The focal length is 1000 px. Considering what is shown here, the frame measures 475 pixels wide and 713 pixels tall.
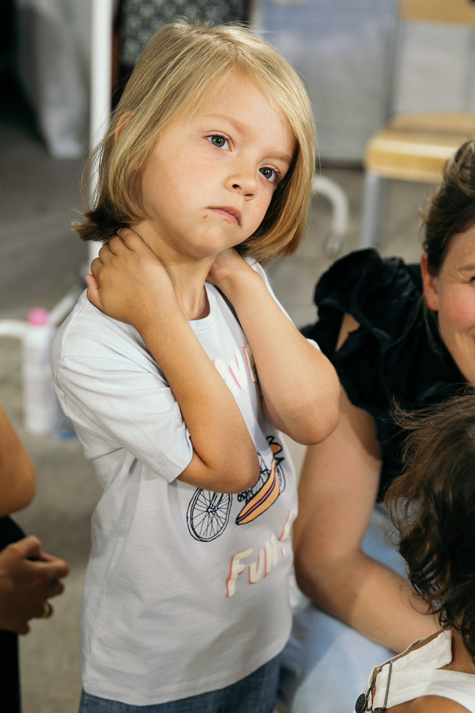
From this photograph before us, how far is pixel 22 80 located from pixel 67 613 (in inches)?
122

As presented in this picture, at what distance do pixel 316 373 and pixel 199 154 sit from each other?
0.87 feet

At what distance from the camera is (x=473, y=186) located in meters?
1.19

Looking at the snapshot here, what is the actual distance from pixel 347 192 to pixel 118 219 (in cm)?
296

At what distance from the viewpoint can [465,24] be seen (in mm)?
3033

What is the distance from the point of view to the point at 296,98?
0.99 meters

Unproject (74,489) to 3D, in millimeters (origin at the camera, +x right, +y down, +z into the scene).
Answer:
(-366, 298, 2217)

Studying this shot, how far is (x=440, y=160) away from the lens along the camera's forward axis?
9.09ft

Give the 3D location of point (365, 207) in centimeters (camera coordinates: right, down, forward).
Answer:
(37, -43, 292)

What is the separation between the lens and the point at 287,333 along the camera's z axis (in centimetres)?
106

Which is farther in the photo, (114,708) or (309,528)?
(309,528)

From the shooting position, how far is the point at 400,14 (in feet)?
10.0

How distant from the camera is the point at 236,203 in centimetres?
94

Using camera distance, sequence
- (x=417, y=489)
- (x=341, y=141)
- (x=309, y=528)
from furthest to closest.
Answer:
(x=341, y=141) > (x=309, y=528) > (x=417, y=489)

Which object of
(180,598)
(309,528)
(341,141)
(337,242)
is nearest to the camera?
(180,598)

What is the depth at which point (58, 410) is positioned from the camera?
2441mm

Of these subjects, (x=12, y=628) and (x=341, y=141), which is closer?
(x=12, y=628)

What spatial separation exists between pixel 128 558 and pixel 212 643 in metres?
0.14

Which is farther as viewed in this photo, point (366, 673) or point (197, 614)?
point (366, 673)

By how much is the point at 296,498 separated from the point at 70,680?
750mm

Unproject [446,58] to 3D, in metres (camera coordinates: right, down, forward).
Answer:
(0.79, -1.13, 3.85)

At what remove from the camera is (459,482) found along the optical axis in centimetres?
80

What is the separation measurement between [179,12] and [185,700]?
1954 mm
